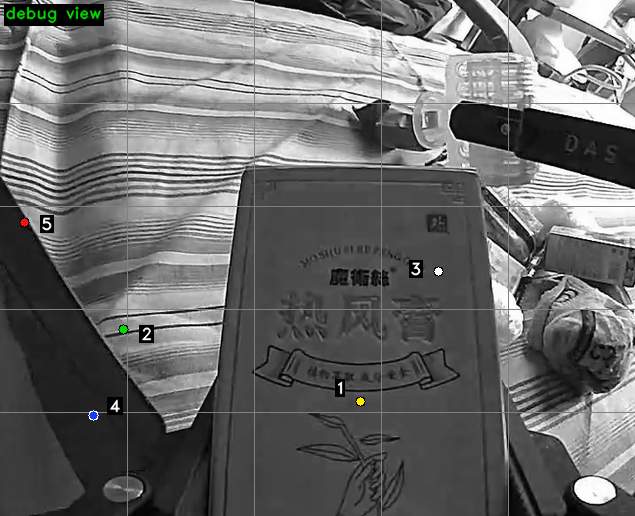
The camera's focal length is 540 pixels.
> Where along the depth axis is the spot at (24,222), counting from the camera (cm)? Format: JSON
{"answer_cm": 16.8}
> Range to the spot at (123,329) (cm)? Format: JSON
{"answer_cm": 22.2}
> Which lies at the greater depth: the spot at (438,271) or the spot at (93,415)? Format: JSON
{"answer": "spot at (93,415)"}
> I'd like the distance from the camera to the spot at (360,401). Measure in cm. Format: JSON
{"answer_cm": 9.3}
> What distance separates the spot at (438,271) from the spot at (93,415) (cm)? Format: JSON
{"answer_cm": 15.7}
